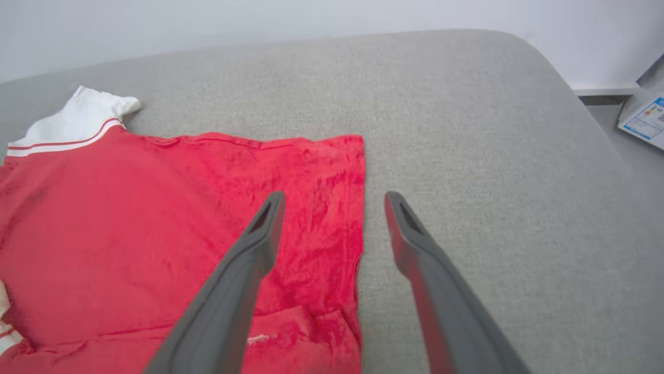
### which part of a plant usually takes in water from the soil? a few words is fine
the roots

### Can you tell me which is farther away, the point at (438,345) or the point at (552,357)? Reply in plain English.
The point at (552,357) lies farther out.

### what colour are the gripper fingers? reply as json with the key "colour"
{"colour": "dark grey"}

### what depth is the point at (486,221) at
Give it in centimetres. Reply in plain English.
21.7 cm.

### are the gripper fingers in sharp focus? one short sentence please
no, the gripper fingers look blurry.

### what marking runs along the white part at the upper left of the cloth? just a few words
a thin red stripe

### quick q: the point at (457,359) farther from cam than the point at (346,191)? (Y/N)
N

### Who's farther from the camera here, the garment at (155,207) or the point at (106,344)? Reply in plain English.
the garment at (155,207)

